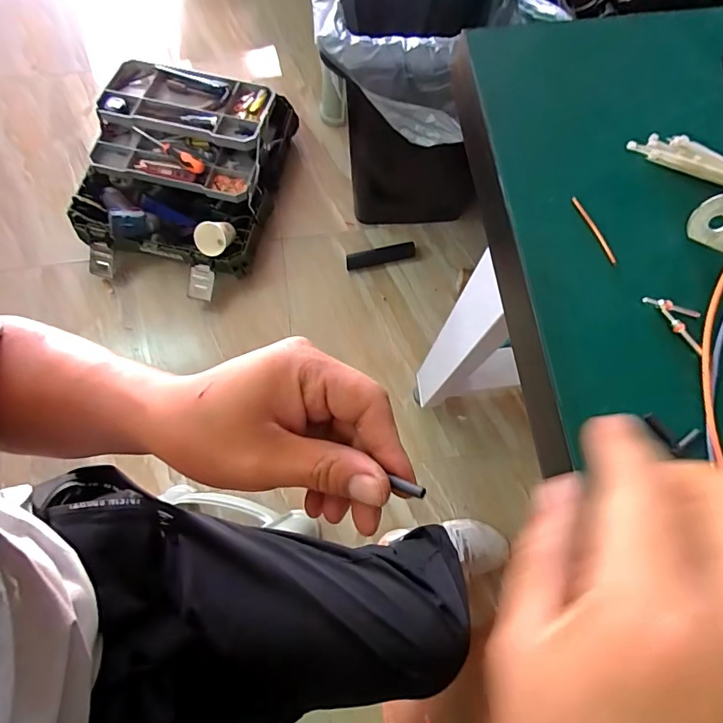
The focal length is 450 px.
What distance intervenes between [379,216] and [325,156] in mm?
251

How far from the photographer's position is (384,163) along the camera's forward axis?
1.05 m

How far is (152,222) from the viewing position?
1043mm

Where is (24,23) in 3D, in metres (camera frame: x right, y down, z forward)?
(-0.917, -0.922, 1.236)

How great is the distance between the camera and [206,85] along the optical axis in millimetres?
1044

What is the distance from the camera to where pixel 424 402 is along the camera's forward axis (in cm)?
95.0

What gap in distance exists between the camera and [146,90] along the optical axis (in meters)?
1.07

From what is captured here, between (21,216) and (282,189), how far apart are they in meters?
0.68

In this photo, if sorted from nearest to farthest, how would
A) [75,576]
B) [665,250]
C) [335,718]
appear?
[665,250] → [75,576] → [335,718]

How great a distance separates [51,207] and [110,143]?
0.848 feet

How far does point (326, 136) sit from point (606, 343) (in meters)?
1.26

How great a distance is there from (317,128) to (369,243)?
43.7 cm

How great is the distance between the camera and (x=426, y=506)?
1024 mm

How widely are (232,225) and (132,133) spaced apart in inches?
12.42

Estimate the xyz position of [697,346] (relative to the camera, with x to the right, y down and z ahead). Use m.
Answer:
(0.173, -0.008, 0.233)

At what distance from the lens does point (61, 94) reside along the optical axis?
1.26m

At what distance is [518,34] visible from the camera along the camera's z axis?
28.1 cm

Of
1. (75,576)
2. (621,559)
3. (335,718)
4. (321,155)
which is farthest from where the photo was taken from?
(321,155)

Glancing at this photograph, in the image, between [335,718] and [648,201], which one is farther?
[335,718]

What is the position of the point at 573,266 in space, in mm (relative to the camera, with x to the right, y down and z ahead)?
(117, -52, 249)

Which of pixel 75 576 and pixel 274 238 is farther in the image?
pixel 274 238

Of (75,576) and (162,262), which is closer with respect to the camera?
(75,576)

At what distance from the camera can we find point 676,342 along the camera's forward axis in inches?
9.28
